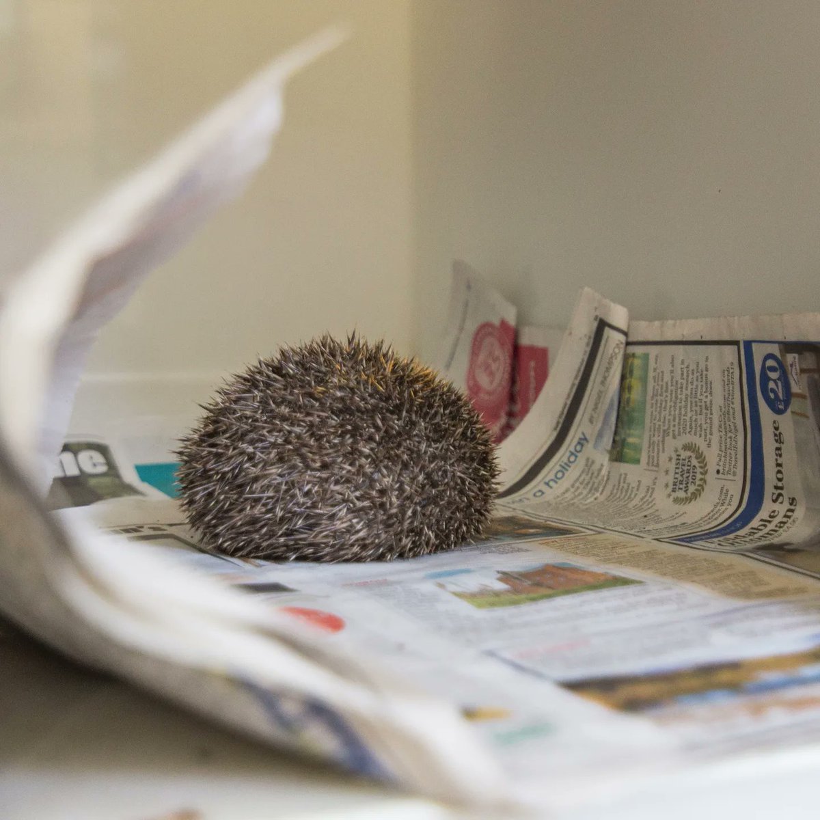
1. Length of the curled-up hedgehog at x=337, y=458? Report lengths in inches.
5.9 inches
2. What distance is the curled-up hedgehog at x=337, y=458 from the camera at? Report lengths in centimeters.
63.6 centimeters
